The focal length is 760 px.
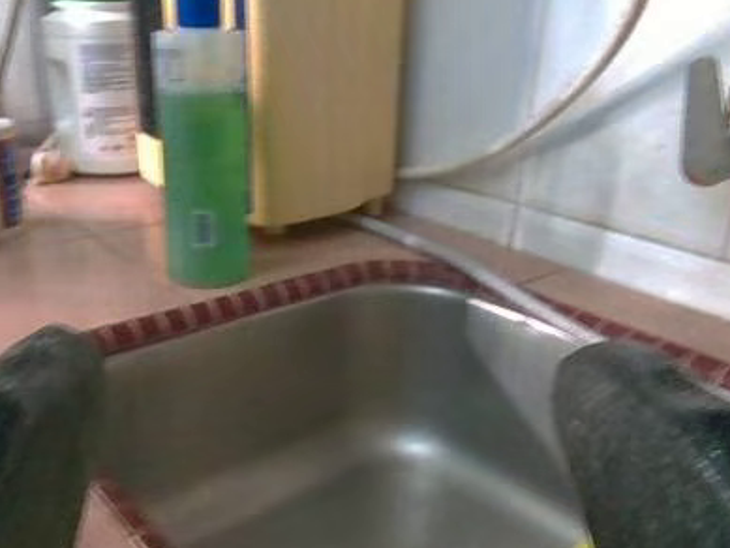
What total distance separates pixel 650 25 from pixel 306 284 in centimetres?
28.3

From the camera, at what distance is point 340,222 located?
677 millimetres

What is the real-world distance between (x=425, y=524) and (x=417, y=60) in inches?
15.16

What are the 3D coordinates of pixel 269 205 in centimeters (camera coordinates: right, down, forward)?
(-7.5, -5.3, 58.8)

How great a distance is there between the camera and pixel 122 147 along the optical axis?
799 mm

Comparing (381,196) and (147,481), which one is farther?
(381,196)

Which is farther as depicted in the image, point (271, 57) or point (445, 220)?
point (445, 220)

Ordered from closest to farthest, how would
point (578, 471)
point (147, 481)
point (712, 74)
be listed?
point (578, 471) < point (712, 74) < point (147, 481)

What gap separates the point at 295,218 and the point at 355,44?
14.4cm

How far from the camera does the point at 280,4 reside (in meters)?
0.546

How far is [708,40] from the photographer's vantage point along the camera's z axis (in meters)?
0.499

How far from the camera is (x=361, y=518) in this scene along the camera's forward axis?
1.809 ft

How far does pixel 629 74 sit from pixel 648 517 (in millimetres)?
509

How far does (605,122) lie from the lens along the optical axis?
0.559 metres

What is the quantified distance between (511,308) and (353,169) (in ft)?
0.611

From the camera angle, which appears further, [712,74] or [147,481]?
[147,481]

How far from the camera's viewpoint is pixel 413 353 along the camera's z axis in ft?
1.921

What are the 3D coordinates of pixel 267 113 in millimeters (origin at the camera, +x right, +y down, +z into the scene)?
(-73, -119, 563)

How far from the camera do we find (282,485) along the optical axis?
553 millimetres

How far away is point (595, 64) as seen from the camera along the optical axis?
1.696 ft

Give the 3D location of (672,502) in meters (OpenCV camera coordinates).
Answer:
(0.029, 0.022, 0.075)

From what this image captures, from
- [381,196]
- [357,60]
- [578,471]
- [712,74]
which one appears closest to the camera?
[578,471]

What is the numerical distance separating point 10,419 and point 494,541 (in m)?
0.511
